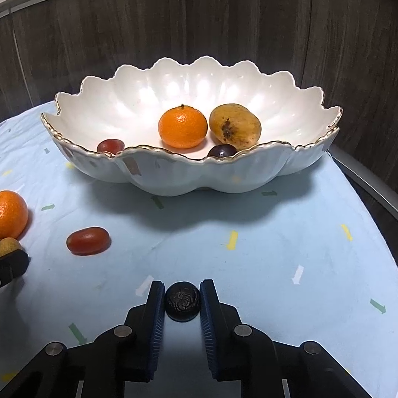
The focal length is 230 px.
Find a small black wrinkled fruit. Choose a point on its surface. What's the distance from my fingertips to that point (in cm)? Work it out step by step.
Where the fingertips would meet: pixel (183, 289), depth ≈ 12.9 cm
Small black wrinkled fruit: pixel (182, 301), depth ≈ 11.5 cm
Ahead = object depth - fingertip depth = 11.5 - 12.9 = -1.4 cm
Right of the fingertips ≈ -0.1 cm
Down from the fingertips ≈ 0.2 cm
Total distance = √(ahead² + right² + down²) = √((-1.4)² + (-0.1)² + 0.2²) = 1.4 cm
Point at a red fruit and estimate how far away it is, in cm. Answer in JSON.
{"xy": [111, 145], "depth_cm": 19.3}
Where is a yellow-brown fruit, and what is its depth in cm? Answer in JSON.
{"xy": [235, 125], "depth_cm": 17.9}
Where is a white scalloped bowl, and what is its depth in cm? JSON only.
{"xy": [178, 179], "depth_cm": 12.3}
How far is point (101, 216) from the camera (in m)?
0.171
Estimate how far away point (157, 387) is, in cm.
9.4
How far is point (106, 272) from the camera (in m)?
0.139
